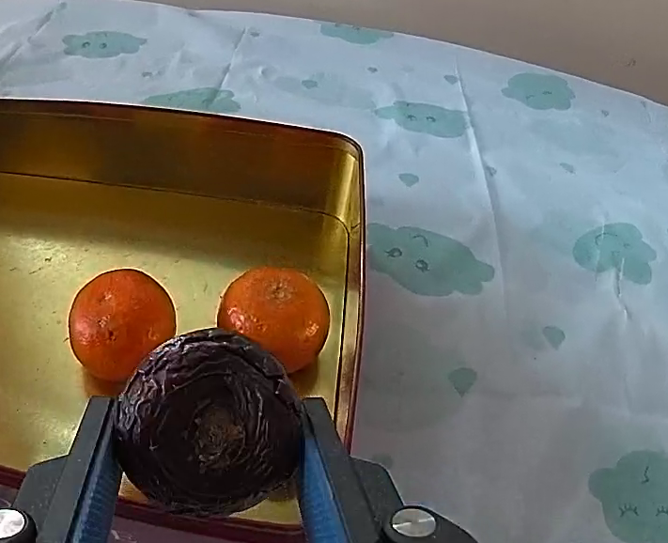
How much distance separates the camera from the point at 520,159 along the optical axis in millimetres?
354

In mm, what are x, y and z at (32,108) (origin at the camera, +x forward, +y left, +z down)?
(246, 144, -81)

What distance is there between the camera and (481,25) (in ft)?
1.786

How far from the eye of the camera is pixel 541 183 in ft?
1.115

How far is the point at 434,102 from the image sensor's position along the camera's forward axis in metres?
0.387

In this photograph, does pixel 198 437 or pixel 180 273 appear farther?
pixel 180 273

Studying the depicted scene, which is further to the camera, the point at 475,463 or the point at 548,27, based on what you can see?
the point at 548,27

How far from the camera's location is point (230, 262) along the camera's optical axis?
0.845 ft

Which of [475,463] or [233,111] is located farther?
[233,111]

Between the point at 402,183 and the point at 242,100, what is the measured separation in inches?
4.68

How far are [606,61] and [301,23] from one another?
1.107ft

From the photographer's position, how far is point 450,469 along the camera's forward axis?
20.4 centimetres

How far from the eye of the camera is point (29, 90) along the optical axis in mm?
341

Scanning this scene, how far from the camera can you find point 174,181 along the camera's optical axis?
0.908 feet

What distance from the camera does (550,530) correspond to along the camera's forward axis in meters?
0.191

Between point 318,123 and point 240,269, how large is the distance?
0.431 feet

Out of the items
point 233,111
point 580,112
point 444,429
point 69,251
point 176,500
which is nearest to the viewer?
point 176,500

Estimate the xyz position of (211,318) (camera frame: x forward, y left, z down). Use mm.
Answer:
(234, 50, 20)

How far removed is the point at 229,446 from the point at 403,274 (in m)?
0.177

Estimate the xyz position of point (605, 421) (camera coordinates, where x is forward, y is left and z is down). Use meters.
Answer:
(0.227, -0.121, 0.063)

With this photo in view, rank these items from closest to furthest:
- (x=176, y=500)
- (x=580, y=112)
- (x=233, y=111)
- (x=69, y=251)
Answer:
(x=176, y=500), (x=69, y=251), (x=233, y=111), (x=580, y=112)

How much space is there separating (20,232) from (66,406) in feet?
0.337

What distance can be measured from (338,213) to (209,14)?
0.870 feet
